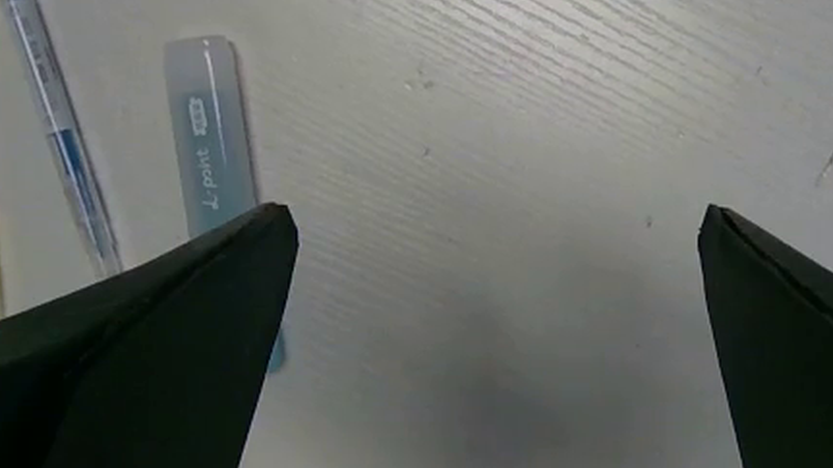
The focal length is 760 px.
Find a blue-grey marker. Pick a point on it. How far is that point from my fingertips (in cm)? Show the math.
Where the fingertips would meet: pixel (496, 223), depth ≈ 14.9 cm
Blue-grey marker: pixel (209, 138), depth ≈ 26.4 cm
Ahead = object depth − fingertip depth = 26.4 − 14.9 = 11.5 cm
Right of the fingertips ≈ -10.5 cm
Down from the fingertips ≈ -1.7 cm
Straight-line distance = √(ahead² + right² + down²) = √(11.5² + (-10.5)² + (-1.7)²) = 15.7 cm
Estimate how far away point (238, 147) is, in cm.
26.6
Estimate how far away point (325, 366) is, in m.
0.269
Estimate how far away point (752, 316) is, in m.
0.119
